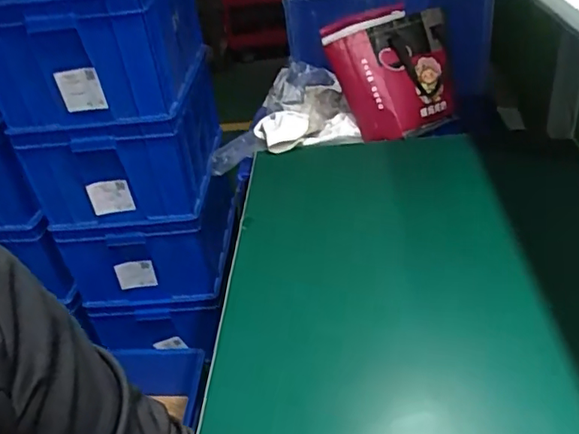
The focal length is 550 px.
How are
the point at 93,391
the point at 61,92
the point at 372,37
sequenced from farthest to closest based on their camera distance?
the point at 61,92 → the point at 372,37 → the point at 93,391

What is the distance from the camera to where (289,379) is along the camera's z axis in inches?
49.10

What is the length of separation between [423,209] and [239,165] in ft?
1.301

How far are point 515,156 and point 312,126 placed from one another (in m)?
0.411

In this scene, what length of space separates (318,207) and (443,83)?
383 mm

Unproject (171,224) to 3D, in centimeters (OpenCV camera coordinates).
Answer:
(-30.7, 2.0, 142.5)

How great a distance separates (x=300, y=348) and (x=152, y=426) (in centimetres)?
95.8

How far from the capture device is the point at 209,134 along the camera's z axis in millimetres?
1778

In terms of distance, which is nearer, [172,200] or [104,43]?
[104,43]

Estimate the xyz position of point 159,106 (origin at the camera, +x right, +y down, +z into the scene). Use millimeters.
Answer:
(-309, -262, 1301)

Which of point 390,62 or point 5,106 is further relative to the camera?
point 5,106

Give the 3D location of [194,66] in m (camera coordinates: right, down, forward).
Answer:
(-0.282, -0.448, 1.628)

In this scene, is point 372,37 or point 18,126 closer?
point 372,37

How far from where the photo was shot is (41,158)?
52.28 inches

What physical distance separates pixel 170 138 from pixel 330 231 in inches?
17.38

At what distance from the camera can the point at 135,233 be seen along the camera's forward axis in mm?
1449

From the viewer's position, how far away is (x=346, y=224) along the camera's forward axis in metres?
1.168

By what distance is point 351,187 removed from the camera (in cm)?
111.6

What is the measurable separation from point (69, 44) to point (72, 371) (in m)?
1.044

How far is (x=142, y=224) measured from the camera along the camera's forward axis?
144.1 centimetres

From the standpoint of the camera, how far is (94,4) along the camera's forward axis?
1113 mm

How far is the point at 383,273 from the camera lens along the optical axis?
1.137 meters

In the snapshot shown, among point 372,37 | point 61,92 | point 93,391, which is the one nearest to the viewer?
point 93,391
